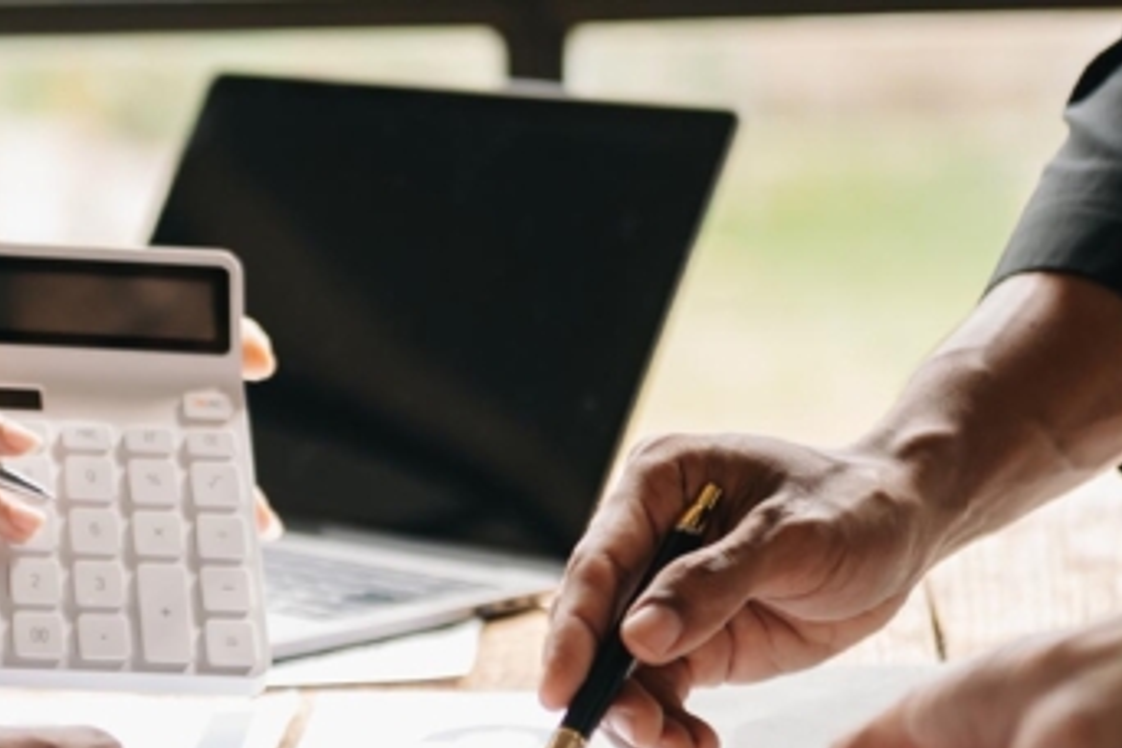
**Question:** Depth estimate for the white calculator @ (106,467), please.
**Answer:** ~132.7 centimetres

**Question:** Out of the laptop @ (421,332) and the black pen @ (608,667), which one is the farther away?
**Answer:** The laptop

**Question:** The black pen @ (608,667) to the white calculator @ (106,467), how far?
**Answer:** ~21.4 centimetres

